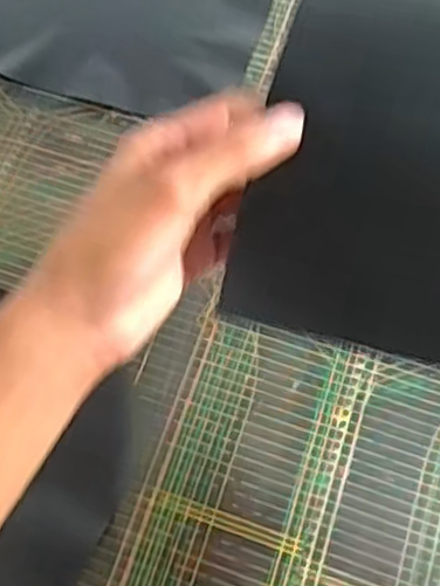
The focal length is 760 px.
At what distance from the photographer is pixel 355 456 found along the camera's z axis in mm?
658

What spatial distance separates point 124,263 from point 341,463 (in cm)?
41.8

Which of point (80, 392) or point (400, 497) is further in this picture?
point (400, 497)

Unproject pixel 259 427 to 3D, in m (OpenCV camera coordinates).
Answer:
(0.034, 0.117, 0.670)

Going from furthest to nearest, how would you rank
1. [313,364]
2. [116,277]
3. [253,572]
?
[313,364] > [253,572] > [116,277]

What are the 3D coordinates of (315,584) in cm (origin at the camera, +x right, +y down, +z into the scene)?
(7.6, 23.3, 62.3)

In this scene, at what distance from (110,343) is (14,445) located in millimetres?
57

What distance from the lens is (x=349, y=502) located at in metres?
0.645

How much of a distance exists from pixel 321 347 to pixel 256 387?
70 mm

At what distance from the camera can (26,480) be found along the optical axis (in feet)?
1.059

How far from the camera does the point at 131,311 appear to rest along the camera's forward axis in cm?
31.5

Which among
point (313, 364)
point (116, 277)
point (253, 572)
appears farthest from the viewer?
point (313, 364)

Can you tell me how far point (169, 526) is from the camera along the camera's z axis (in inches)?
25.21

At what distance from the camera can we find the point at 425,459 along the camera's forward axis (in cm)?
65.4

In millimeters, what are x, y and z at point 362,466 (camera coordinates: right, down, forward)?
(120, 146, 655)

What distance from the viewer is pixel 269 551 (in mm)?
632

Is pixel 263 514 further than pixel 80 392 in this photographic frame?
Yes

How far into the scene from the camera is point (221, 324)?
0.704m

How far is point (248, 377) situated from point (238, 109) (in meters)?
0.392

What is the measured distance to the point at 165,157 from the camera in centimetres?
31.9

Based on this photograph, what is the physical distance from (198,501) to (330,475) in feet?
0.373

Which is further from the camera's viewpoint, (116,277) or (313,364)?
(313,364)

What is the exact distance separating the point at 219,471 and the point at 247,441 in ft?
0.117
